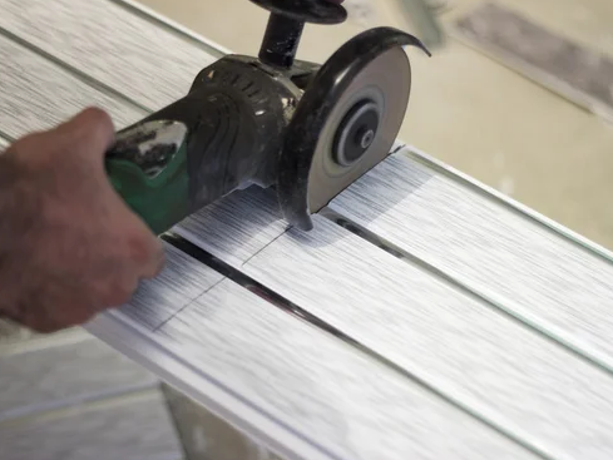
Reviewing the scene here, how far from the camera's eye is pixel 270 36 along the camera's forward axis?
0.63 meters

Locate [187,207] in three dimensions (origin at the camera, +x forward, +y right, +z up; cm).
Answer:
(56, -10, 2)

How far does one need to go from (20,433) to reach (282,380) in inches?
11.8

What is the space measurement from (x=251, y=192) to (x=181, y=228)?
85 millimetres

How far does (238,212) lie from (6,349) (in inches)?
10.8

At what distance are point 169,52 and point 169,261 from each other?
0.34 metres

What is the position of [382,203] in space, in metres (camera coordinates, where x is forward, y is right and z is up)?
(0.71, 0.08, 0.03)

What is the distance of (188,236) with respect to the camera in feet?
2.09

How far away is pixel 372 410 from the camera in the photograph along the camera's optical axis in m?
0.56

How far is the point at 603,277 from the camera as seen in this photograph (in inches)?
27.1

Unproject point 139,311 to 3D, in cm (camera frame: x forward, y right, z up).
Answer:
(58, -15, -7)

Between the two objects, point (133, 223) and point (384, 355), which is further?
point (384, 355)

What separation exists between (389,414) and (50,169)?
33 centimetres

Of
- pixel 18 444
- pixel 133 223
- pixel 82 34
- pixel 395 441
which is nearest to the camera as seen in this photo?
pixel 133 223

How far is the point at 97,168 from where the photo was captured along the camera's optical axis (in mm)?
457

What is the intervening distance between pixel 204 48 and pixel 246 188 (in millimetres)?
261

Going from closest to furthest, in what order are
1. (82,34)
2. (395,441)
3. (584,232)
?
1. (395,441)
2. (82,34)
3. (584,232)

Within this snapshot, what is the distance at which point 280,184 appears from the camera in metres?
0.59

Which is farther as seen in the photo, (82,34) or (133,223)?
(82,34)

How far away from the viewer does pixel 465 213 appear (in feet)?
2.35

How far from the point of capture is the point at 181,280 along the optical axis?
1.99 ft

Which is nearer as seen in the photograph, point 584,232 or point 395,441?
point 395,441

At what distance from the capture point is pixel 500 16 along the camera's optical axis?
138 centimetres
